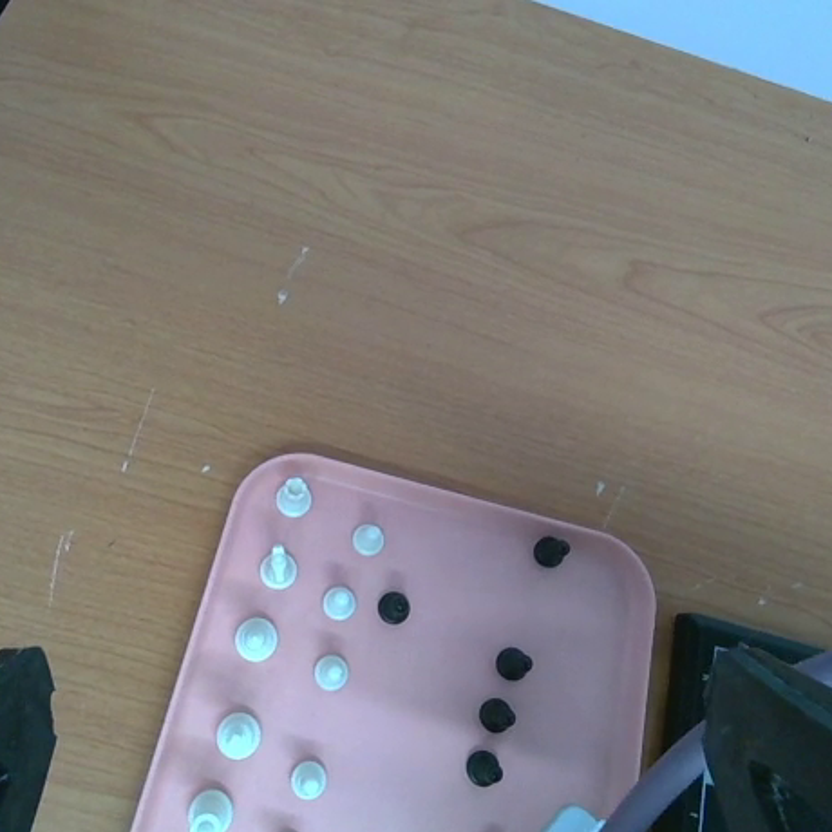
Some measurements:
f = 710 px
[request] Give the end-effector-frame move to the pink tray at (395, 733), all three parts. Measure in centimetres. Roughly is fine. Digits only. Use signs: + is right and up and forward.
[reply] 1, -19, 17
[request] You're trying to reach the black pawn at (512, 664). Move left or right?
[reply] right
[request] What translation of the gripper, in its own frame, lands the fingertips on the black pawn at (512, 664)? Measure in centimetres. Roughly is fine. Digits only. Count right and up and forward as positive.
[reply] 7, -17, 19
